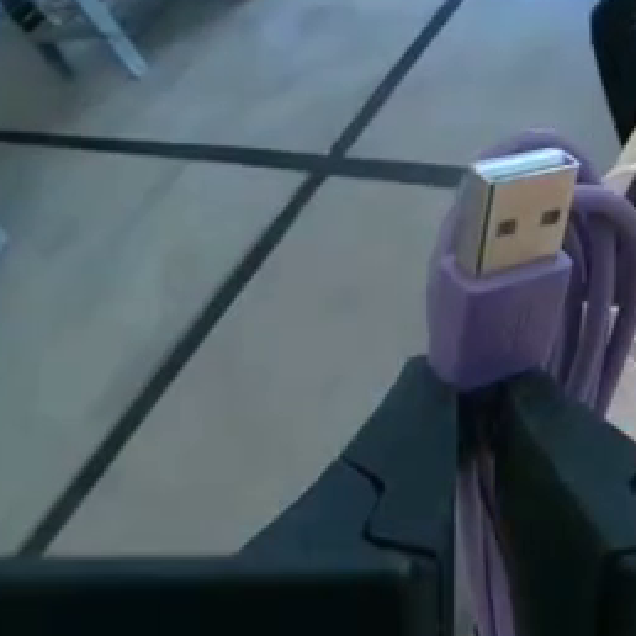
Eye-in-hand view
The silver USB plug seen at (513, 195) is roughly 1.3 cm across.
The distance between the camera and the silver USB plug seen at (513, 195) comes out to 8.7 cm.
